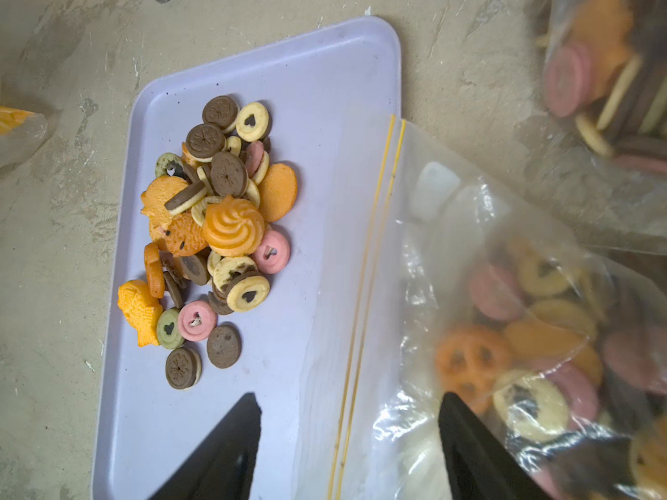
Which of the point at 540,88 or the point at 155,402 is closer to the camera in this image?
the point at 540,88

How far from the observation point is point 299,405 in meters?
0.204

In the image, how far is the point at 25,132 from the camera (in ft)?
1.279

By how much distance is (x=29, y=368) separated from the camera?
13.53 inches

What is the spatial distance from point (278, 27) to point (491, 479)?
1.006ft

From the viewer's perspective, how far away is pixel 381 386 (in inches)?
7.12

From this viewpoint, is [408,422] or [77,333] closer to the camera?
[408,422]

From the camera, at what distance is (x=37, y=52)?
1.359 ft

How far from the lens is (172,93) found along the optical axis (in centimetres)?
29.0

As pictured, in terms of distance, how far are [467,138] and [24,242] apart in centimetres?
51.3

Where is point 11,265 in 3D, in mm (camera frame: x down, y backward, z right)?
(18, -381, -404)

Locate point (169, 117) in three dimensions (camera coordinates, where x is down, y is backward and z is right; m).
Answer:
(-0.122, -0.289, -0.160)

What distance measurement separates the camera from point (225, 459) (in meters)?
0.072

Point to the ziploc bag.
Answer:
[471, 258]

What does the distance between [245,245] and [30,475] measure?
365mm

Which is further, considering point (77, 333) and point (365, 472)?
point (77, 333)

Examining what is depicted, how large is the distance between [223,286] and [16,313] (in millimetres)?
341

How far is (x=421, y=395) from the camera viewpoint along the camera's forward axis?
0.551ft
